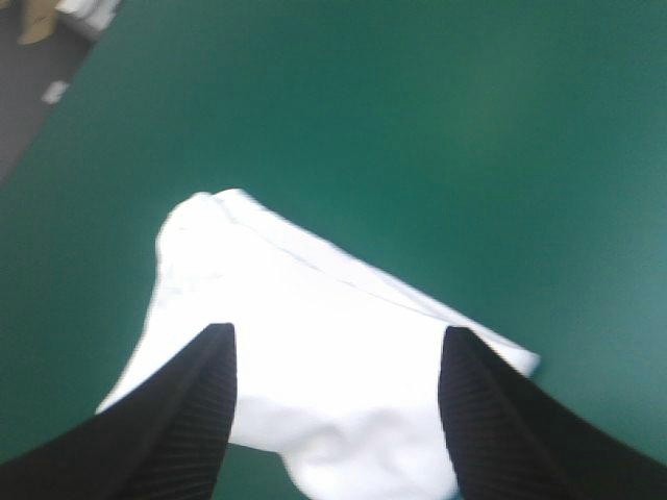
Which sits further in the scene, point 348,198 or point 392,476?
point 348,198

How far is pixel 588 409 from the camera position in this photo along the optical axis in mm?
242

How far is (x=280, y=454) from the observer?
31.9cm

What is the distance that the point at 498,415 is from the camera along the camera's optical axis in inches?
3.36

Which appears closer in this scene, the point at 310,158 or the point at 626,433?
the point at 626,433

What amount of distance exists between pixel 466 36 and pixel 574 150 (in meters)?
0.114

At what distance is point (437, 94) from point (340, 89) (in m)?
0.082

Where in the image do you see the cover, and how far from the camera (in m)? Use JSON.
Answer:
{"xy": [302, 333], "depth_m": 0.328}

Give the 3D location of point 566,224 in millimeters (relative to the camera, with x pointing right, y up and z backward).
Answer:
(123, 1, -272)

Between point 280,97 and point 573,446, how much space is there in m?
0.386

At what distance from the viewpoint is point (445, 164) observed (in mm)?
323

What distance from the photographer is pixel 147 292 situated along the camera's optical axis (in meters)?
0.440

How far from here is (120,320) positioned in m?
0.446

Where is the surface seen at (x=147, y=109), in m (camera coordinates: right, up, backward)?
(-0.190, 0.119, -0.530)

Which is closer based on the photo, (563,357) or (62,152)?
(563,357)

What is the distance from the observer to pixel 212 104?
47.4 cm

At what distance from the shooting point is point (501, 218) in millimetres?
292

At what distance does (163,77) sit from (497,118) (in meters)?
0.363
